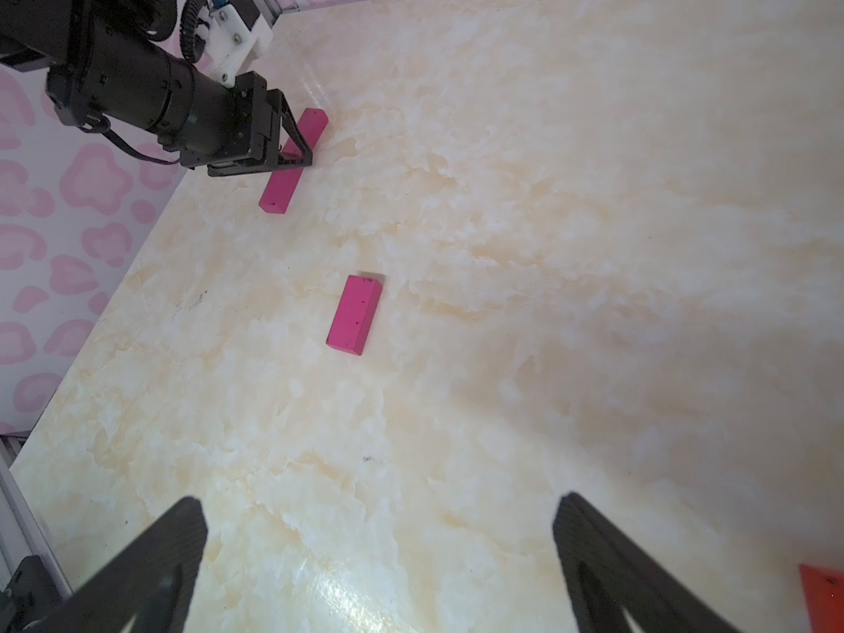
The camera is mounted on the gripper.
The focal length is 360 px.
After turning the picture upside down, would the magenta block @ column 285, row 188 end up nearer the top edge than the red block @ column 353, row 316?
no
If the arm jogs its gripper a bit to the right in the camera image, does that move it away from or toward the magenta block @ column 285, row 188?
away from
